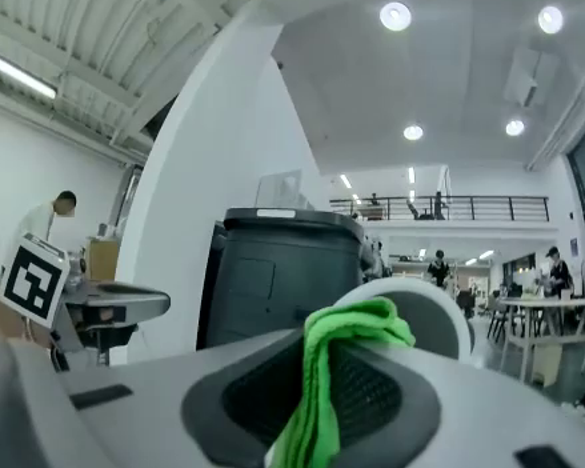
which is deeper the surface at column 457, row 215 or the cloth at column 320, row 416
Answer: The surface at column 457, row 215
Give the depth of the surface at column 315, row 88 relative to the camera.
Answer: Roughly 4.08 m
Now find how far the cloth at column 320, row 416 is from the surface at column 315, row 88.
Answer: Roughly 5.32 m
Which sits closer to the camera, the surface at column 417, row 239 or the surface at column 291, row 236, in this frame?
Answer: The surface at column 291, row 236
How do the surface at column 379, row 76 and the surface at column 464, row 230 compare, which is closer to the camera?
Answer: The surface at column 379, row 76
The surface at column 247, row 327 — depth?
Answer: Roughly 0.62 m
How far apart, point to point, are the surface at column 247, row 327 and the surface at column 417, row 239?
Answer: Roughly 5.38 m
